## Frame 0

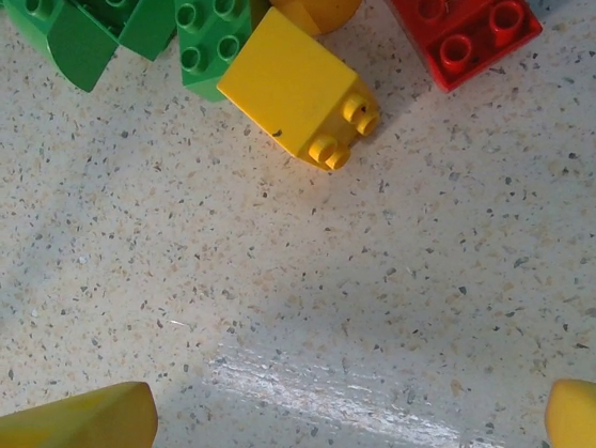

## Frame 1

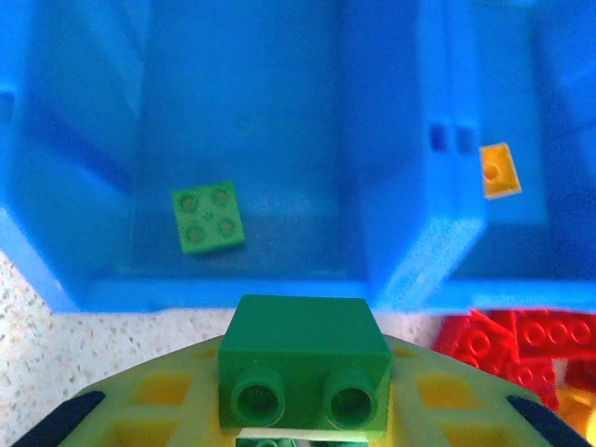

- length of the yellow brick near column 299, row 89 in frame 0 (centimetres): 4.8
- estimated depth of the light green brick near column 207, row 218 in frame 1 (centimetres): 19.6
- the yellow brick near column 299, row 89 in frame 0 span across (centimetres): 3.1
